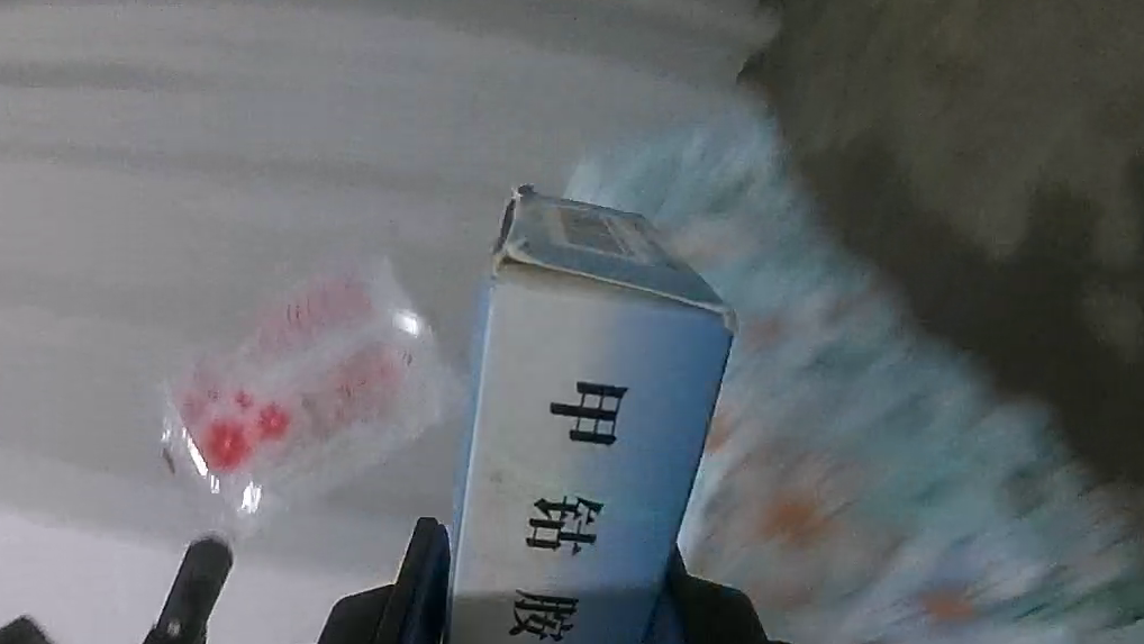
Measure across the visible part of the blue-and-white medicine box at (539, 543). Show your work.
Real span ≈ 3.1 cm
Opposite edges: (453, 522), (665, 575)
Span in pixels = √((665 − 453)² + (575 − 522)²) = 219 px
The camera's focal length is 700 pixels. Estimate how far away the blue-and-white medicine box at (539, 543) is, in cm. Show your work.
Distance from the camera = focal length × real span / span in pixels = 700 × 3.1 / 219 = 9.9 cm
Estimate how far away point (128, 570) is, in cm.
129.1
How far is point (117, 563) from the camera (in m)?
1.29
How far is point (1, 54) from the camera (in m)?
0.98
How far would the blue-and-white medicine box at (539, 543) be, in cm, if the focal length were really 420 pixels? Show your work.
Distance from the camera = focal length × real span / span in pixels = 420 × 3.1 / 219 = 5.9 cm
